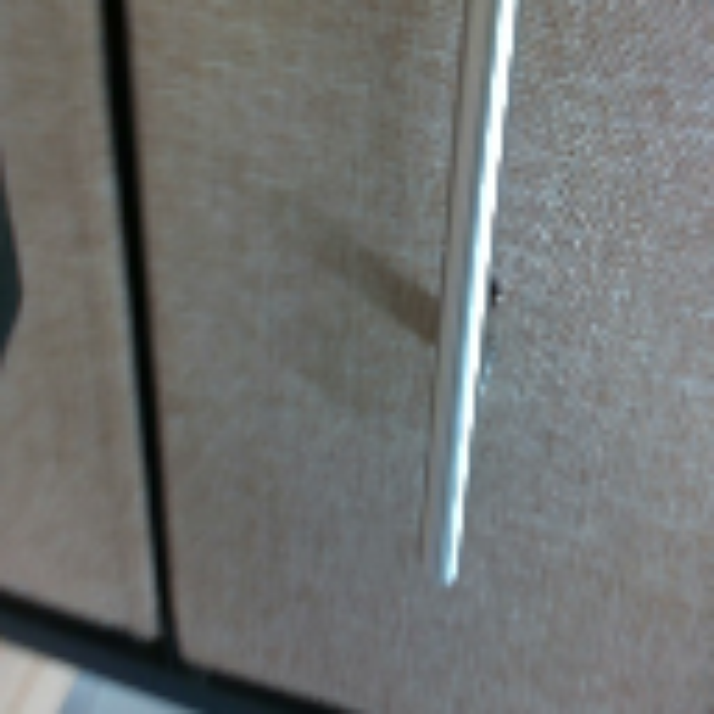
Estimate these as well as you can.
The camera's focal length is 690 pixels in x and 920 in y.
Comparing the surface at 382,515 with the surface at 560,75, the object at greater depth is the surface at 382,515.
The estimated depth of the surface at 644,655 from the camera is 0.23 m.
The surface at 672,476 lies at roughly 0.21 m from the camera.
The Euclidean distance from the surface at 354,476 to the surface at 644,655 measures 0.11 m.
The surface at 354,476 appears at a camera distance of 0.23 m.
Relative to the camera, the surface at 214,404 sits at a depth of 0.23 m.
